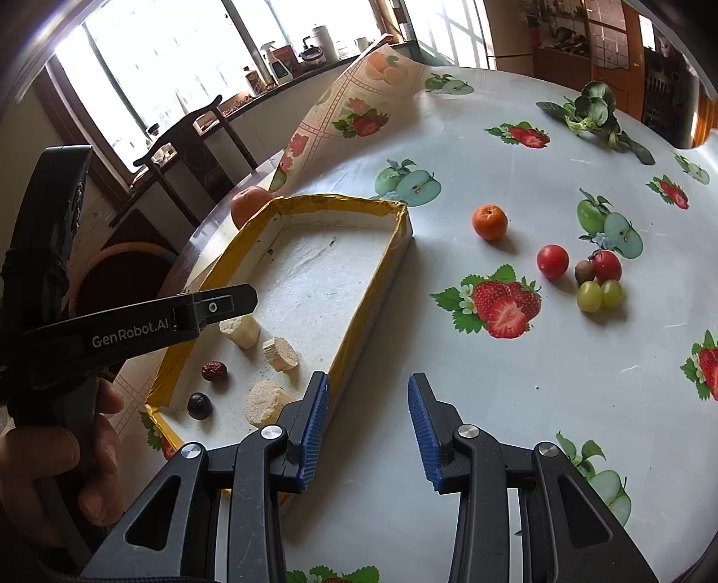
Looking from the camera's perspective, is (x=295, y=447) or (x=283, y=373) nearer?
(x=295, y=447)

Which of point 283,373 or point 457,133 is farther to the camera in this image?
point 457,133

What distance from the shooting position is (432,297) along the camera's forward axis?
23.6 centimetres

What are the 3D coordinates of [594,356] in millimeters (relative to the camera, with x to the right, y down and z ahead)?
(179, 38, 159)

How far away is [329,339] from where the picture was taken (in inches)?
9.42

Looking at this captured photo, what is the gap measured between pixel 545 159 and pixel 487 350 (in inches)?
10.41

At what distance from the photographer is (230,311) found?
143 millimetres

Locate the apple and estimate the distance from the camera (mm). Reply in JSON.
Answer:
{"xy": [247, 202], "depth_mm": 339}

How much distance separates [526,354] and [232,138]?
1.276 m

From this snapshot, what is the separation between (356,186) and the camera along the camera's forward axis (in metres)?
0.351

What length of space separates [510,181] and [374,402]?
27.9 centimetres

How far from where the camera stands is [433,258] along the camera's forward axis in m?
0.258

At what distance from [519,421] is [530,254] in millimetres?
155

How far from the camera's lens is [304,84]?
3.226 ft

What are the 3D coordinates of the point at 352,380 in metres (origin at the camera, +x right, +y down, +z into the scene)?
(-0.011, 0.057, 0.215)

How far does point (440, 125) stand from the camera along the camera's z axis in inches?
13.13

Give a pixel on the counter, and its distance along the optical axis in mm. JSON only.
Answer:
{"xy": [515, 385], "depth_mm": 173}

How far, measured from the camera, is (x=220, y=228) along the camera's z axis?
20.18 inches
